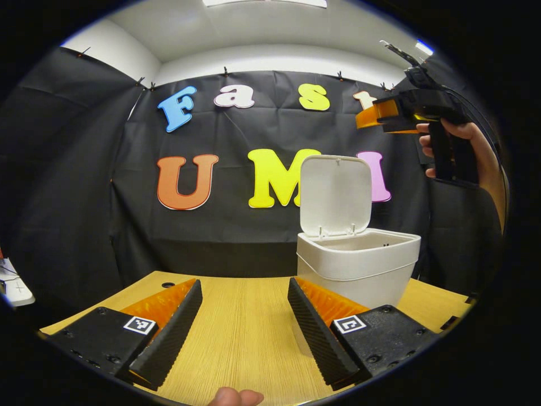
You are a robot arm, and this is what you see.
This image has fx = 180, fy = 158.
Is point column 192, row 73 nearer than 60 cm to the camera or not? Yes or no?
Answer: no
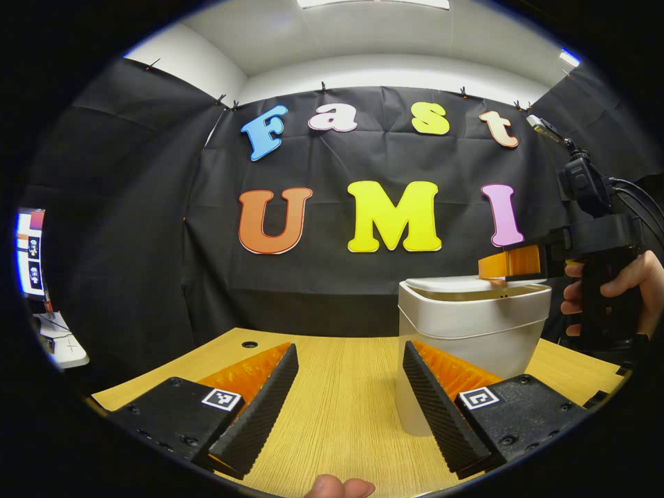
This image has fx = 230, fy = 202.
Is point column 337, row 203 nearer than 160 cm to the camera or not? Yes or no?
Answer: yes
